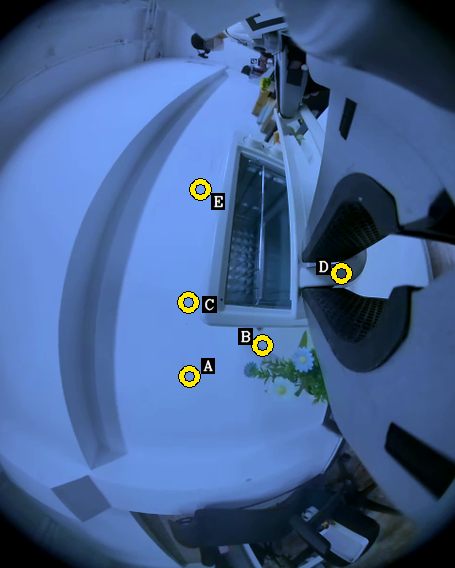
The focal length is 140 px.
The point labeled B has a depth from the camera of 51 centimetres.
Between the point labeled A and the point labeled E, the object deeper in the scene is the point labeled E.
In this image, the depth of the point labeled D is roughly 9 centimetres.
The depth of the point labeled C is 58 centimetres.
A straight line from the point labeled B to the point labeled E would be 79 centimetres long.
